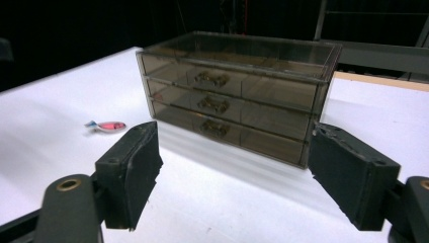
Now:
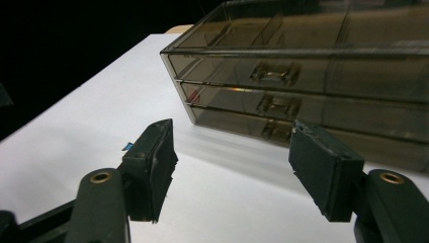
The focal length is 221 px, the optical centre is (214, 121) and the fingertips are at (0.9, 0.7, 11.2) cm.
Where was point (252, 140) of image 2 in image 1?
[192, 133]
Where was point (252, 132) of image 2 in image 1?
[195, 127]
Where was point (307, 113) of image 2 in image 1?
[231, 112]
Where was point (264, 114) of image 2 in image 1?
[203, 112]
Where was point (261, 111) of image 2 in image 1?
[200, 107]
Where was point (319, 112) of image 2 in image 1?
[238, 112]
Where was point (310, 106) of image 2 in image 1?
[232, 107]
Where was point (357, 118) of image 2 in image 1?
[262, 119]
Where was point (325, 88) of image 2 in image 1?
[241, 93]
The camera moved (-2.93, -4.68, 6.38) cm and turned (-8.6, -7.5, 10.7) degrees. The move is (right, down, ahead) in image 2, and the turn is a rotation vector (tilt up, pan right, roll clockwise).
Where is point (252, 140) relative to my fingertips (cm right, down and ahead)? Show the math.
In image 1: (192, 133)
Lens distortion: small
Without the rotation = (192, 133) rotated by (8.6, 7.5, -10.7) degrees = (220, 101)
Parallax in y = 101 − 140 = -39 px
Pixels from centre = 101 − 121 = -20 px
Depth = (focal length × move down − pixels from centre × move ahead) / parallax = (221 × (-4.68) − (-20) × 6.38) / (-39) = (-1034.28 − (-127.6)) / (-39) = -906.68 / (-39) = 23.2 cm
Right of the camera = (x − centre x) × depth / focal length = (252 − 214) × 23.2 / 221 = 4.0 cm
Down from the camera = (y − centre y) × depth / focal length = (140 − 121) × 23.2 / 221 = 2.0 cm
From the fingertips = (right, down, depth) − fingertips = (4.0, 2.0, 23.2) − (0.9, 0.7, 11.2) = (3.1, 1.3, 12.0) cm
Would closing now pinch that exact spot? no
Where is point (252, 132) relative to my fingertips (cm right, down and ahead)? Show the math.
In image 1: (195, 127)
Lens distortion: small
Without the rotation = (195, 127) rotated by (8.6, 7.5, -10.7) degrees = (222, 95)
Parallax in y = 95 − 132 = -37 px
Pixels from centre = 95 − 121 = -26 px
Depth = (focal length × move down − pixels from centre × move ahead) / parallax = (221 × (-4.68) − (-26) × 6.38) / (-37) = (-1034.28 − (-165.88)) / (-37) = -868.4 / (-37) = 23.5 cm
Right of the camera = (x − centre x) × depth / focal length = (252 − 214) × 23.5 / 221 = 4.0 cm
Down from the camera = (y − centre y) × depth / focal length = (132 − 121) × 23.5 / 221 = 1.2 cm
From the fingertips = (right, down, depth) − fingertips = (4.0, 1.2, 23.5) − (0.9, 0.7, 11.2) = (3.1, 0.5, 12.3) cm
Would closing now pinch that exact spot? no
